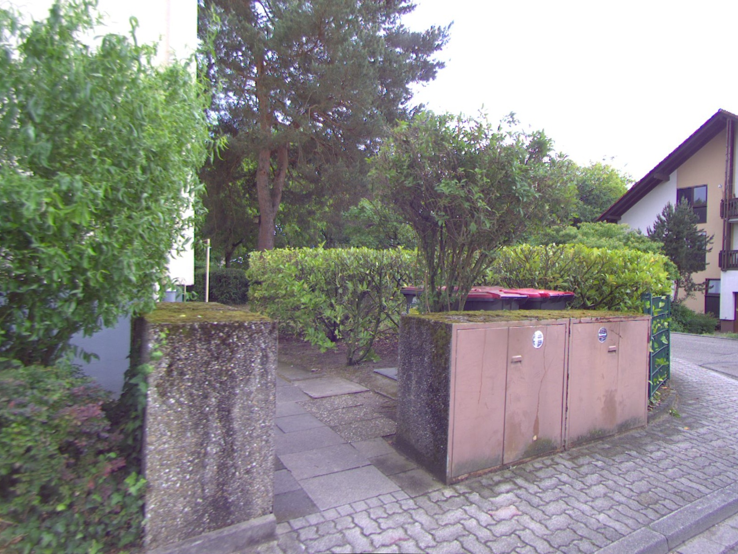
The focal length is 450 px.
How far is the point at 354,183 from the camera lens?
13442 millimetres

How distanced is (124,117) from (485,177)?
2643mm

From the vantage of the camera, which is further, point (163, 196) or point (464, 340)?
point (464, 340)

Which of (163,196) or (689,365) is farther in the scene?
(689,365)

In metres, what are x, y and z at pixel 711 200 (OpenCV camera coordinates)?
(20.57, -4.43, 26.87)

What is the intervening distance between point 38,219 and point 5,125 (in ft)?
1.59

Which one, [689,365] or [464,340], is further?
[689,365]

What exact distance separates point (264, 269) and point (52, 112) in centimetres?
596

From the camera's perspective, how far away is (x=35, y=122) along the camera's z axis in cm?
222

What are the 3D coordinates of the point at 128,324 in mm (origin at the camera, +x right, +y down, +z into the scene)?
(-1577, 301, 3011)

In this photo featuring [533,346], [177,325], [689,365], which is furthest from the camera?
[689,365]

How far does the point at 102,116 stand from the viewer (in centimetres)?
256

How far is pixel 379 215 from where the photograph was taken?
407 cm

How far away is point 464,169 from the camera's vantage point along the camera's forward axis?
3415 millimetres

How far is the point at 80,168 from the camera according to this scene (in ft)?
7.81

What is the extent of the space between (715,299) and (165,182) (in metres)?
31.0

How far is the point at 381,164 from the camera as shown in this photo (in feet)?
13.3

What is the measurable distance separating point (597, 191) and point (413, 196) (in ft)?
154

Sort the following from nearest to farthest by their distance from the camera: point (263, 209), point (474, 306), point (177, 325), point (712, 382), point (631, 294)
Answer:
point (177, 325)
point (474, 306)
point (631, 294)
point (712, 382)
point (263, 209)

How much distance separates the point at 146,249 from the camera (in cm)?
268

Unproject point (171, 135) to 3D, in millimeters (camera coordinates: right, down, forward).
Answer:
(-1170, -806, 2733)

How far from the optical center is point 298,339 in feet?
26.9

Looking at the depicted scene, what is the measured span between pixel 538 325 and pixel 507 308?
0.52 metres
